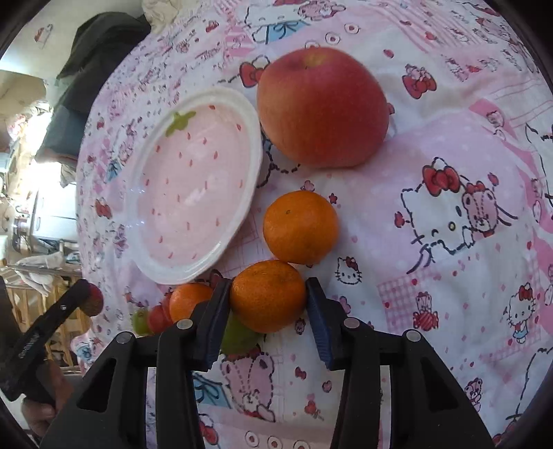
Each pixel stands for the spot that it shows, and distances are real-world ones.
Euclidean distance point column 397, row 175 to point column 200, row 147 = 19 centimeters
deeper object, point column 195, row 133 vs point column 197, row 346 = point column 195, row 133
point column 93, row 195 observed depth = 29 centimeters
